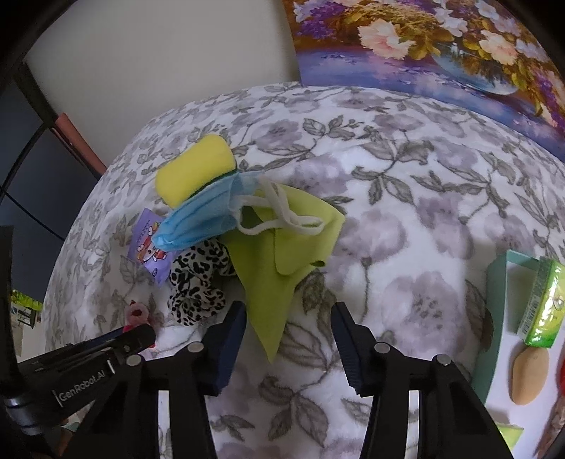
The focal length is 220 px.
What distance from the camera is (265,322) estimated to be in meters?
0.117

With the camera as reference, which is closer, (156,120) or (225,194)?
(225,194)

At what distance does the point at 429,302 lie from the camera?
12.5 cm

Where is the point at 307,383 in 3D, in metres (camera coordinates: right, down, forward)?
(0.014, 0.089, 0.123)

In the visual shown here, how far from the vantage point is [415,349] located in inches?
4.51

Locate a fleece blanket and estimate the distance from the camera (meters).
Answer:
(406, 219), 0.157 meters

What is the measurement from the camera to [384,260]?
0.148 metres

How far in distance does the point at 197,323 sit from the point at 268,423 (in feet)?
0.316

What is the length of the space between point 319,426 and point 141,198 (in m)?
0.350

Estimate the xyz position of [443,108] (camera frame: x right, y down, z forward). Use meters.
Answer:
(0.238, -0.212, 0.211)

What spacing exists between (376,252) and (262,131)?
217 mm

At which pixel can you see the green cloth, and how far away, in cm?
[279, 261], 12.6 cm

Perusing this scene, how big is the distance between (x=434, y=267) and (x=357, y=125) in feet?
0.622

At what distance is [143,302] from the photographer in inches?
7.22

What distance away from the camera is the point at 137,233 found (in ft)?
0.667

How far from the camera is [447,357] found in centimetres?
6.1

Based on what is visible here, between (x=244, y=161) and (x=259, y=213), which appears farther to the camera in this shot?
(x=244, y=161)

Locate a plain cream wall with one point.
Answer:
(159,63)

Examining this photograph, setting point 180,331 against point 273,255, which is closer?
point 273,255

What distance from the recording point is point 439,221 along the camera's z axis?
14.7cm
